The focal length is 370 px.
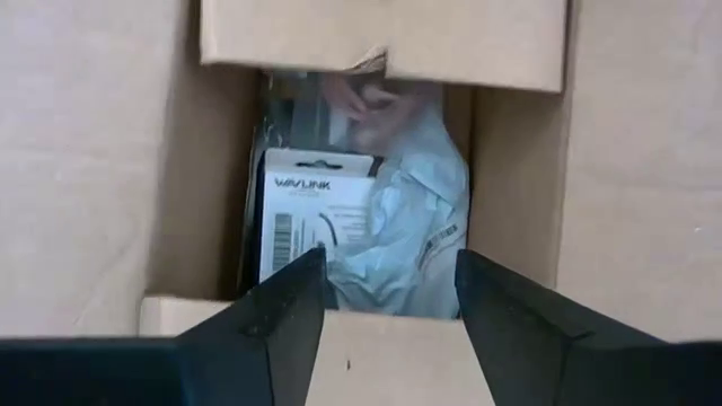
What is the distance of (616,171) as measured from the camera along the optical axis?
152 mm

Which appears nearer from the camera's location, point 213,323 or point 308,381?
point 213,323

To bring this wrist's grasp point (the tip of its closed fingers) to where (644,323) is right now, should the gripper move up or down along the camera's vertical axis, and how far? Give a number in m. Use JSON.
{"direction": "down", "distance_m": 0.031}

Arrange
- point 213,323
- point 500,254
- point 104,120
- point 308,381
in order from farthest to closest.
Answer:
point 500,254
point 104,120
point 308,381
point 213,323

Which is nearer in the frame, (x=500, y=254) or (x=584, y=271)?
(x=584, y=271)

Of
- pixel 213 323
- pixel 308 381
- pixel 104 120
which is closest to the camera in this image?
pixel 213 323

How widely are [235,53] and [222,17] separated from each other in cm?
1.5

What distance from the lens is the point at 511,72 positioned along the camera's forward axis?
5.87 inches

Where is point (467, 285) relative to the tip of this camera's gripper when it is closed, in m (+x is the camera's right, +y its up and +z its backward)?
(0.017, -0.003, 0.014)

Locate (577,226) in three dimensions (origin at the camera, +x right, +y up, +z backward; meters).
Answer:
(0.091, -0.009, -0.153)

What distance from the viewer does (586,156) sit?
15.2 cm

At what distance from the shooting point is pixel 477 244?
239 millimetres

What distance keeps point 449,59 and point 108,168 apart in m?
0.138

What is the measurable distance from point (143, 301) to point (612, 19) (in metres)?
0.220

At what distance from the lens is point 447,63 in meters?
0.147

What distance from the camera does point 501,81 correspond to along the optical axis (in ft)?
0.489

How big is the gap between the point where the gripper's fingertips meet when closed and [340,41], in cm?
9.2

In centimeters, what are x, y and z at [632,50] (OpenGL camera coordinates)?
(11.3, 6.4, -15.1)

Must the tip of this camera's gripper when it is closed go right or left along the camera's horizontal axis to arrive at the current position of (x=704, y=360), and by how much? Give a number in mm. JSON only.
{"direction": "right", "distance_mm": 25}

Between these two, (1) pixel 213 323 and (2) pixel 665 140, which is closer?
(1) pixel 213 323

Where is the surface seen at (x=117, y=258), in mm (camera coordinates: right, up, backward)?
(-92, -21, -137)

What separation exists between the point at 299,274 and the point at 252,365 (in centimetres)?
3.3

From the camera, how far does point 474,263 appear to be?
0.092 m

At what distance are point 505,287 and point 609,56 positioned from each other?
13.0 centimetres

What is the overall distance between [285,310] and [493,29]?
13.9 cm

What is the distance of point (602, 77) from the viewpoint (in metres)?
0.151

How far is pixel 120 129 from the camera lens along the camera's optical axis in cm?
13.6
